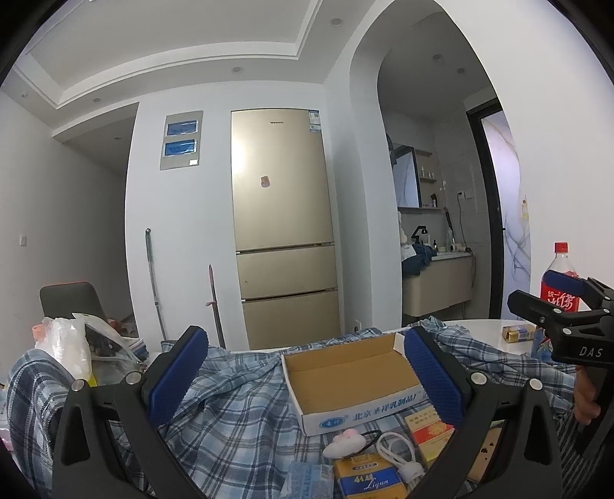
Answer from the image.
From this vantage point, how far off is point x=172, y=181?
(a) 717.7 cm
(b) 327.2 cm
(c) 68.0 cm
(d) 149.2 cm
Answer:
d
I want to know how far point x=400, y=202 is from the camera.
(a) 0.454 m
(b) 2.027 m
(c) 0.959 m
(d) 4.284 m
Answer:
b
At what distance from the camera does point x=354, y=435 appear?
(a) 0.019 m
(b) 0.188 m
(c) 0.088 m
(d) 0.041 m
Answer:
b
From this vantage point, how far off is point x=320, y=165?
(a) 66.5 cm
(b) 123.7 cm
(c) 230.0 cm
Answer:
b
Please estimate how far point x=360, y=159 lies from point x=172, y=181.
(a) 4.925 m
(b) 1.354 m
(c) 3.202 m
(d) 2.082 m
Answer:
b
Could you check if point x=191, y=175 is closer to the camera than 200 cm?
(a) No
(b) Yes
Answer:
b
